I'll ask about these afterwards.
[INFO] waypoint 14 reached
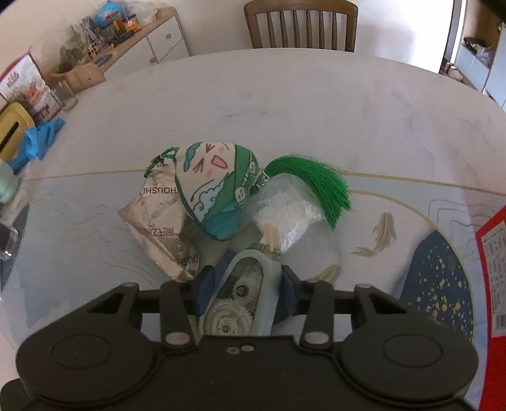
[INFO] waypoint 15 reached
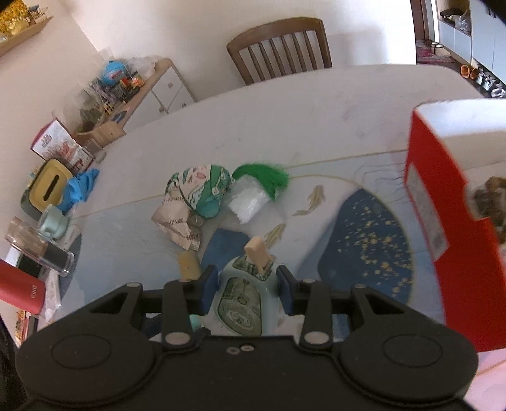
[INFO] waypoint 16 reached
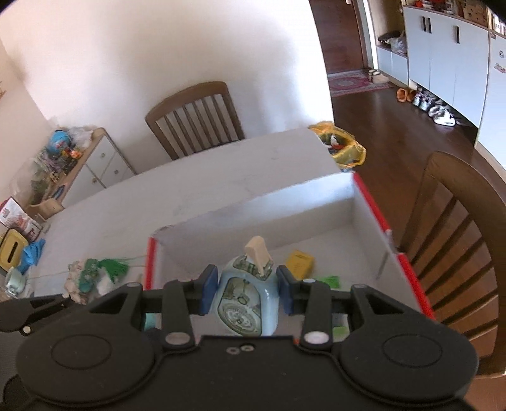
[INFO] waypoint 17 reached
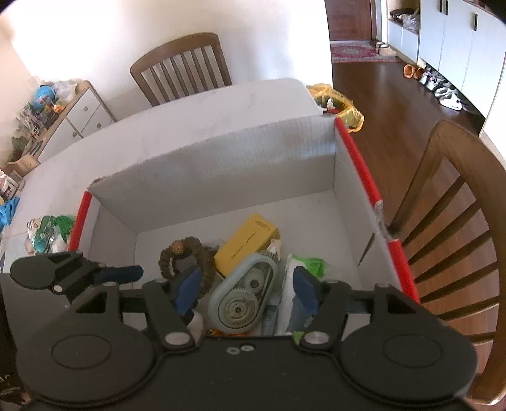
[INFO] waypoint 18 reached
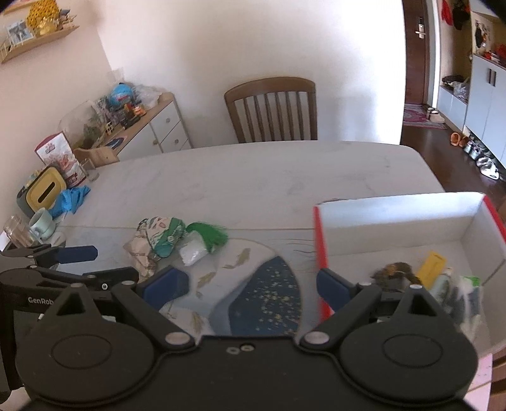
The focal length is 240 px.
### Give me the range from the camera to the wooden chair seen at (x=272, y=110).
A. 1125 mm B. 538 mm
A.

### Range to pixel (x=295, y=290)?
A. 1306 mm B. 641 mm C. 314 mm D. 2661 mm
C.

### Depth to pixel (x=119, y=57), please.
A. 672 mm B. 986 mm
B.

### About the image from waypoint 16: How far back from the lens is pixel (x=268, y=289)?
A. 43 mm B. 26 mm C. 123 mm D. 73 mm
C.

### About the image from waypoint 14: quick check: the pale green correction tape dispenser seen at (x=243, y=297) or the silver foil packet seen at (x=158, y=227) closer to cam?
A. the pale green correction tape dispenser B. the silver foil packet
A.

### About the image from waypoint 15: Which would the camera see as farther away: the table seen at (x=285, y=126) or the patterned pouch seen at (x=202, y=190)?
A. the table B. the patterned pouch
A.

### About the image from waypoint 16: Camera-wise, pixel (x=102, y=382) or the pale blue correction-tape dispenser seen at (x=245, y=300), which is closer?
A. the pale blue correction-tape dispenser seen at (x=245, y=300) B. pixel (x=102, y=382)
B.

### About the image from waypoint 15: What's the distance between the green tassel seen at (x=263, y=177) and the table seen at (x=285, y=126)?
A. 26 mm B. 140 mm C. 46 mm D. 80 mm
B.

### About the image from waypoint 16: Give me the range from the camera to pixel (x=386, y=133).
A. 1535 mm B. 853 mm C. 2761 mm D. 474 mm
A.

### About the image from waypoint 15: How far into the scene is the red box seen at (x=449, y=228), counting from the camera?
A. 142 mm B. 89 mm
A.

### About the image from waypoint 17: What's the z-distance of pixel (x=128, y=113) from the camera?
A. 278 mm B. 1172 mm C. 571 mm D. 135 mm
B.

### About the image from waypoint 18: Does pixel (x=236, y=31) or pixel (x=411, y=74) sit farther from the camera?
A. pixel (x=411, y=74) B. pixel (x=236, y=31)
A.

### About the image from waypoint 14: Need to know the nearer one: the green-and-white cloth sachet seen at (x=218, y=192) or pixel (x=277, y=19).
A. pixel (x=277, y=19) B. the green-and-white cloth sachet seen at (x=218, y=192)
B.

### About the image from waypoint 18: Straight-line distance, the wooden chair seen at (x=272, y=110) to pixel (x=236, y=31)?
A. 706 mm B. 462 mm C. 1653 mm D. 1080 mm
B.

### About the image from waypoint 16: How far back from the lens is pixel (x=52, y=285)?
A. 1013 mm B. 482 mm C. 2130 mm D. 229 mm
B.

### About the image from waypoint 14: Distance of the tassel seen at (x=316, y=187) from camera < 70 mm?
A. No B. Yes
A.

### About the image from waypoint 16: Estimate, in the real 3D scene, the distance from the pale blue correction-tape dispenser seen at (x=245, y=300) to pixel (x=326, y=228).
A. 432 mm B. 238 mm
B.

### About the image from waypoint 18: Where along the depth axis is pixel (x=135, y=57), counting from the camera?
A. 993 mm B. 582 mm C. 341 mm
A.

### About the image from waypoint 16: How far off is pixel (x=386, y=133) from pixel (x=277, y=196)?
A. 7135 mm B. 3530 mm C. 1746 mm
C.

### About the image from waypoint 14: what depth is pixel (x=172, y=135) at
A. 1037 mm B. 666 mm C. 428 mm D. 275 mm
D.

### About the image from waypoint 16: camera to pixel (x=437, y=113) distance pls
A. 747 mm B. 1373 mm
B.

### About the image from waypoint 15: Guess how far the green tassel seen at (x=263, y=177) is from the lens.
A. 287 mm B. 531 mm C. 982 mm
A.

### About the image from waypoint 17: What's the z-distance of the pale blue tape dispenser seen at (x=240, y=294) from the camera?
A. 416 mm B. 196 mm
B.

